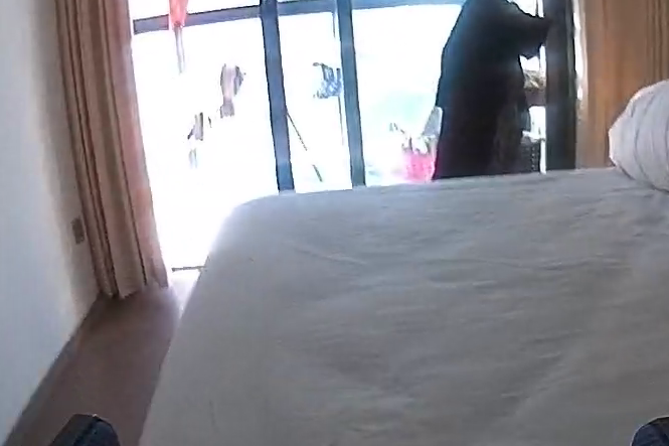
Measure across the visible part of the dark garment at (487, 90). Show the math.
True span: about 36.4 cm
Endpoints: (438, 79), (526, 99)
Apparent span = sqrt((526 - 438)^2 + (99 - 79)^2) = 90 px
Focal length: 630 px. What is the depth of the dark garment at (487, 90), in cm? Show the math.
Depth = focal length * true span / apparent span = 630 * 36.4 / 90 = 254.8 cm
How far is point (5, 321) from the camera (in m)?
1.65
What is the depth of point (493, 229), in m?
1.32
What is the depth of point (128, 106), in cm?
239.3
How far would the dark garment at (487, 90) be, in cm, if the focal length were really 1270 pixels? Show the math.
Depth = focal length * true span / apparent span = 1270 * 36.4 / 90 = 513.6 cm
